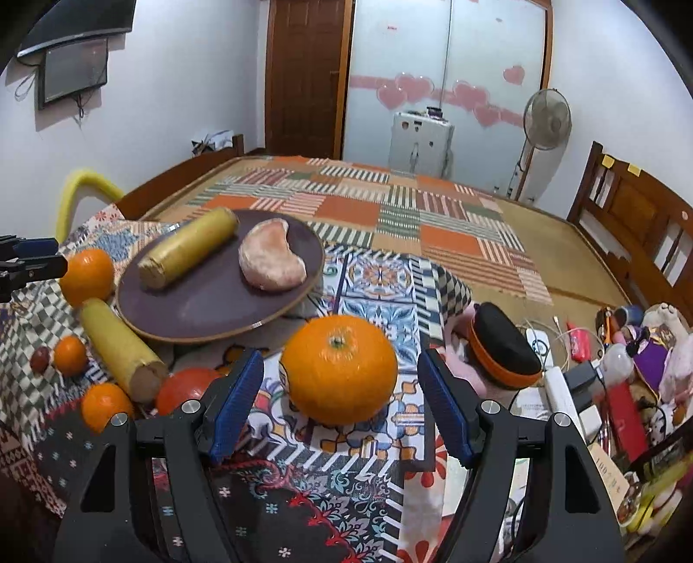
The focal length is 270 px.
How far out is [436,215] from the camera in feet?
2.672

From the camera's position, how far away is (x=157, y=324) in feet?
0.533

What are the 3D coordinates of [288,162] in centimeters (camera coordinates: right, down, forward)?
(-23.3, -58.5, 114.6)

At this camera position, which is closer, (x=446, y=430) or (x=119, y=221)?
(x=446, y=430)

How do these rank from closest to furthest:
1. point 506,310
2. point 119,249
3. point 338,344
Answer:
point 338,344 → point 119,249 → point 506,310

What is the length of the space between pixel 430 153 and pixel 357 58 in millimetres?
942

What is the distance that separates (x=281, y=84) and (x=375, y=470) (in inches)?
116.09

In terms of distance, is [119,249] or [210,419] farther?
[119,249]

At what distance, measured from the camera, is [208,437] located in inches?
2.45

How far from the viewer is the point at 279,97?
2.174 meters

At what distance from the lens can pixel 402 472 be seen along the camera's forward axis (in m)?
0.118

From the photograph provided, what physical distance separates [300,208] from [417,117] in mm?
1138

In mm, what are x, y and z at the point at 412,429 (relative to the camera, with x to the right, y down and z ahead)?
(44, 84, 138)

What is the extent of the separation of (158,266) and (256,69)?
2.904 m

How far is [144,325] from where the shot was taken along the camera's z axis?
0.155 m

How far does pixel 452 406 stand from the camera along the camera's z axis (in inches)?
2.92

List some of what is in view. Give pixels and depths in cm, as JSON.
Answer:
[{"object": "tomato", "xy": [186, 390], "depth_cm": 10.4}]

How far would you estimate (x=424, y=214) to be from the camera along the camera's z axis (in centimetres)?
80.8
